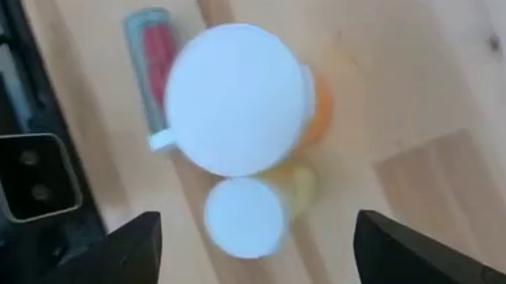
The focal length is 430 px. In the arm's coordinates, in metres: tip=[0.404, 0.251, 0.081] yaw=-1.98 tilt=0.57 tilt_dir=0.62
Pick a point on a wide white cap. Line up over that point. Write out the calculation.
Wide white cap: pixel (239, 101)
Where the gripper would land: (293, 212)
Error right in the image ≈ -0.014 m
Error up in the image ≈ 0.033 m
Image right, in the arm's axes = (cos(yaw), sin(yaw)) = (cos(-1.98), sin(-1.98)) = (-0.398, -0.917)
Image up, in the arm's axes = (-sin(yaw), cos(yaw)) = (0.917, -0.398)
Move = error right · image right + error up · image up = -0.014 · (-0.398, -0.917) + 0.033 · (0.917, -0.398) = (0.036, 0.000) m
New position = tip + move = (0.404, 0.251) + (0.036, 0.000) = (0.440, 0.251) m
Distance to move = √(0.036² + 0.000²) = 0.036 m
Lined up already (within 0.02 m)? 0.036 ≥ 0.02, so no
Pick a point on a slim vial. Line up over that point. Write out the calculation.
Slim vial: pixel (243, 219)
Where the gripper would land: (293, 212)
Error right in the image ≈ -0.015 m
Error up in the image ≈ -0.003 m
Image right, in the arm's axes = (cos(yaw), sin(yaw)) = (cos(-1.98), sin(-1.98)) = (-0.398, -0.917)
Image up, in the arm's axes = (-sin(yaw), cos(yaw)) = (0.917, -0.398)
Move = error right · image right + error up · image up = -0.015 · (-0.398, -0.917) + (-0.003) · (0.917, -0.398) = (0.003, 0.015) m
New position = tip + move = (0.404, 0.251) + (0.003, 0.015) = (0.407, 0.266) m
Distance to move = √(0.003² + 0.015²) = 0.015 m
Lined up already (within 0.02 m)? 0.015 < 0.02, so yes
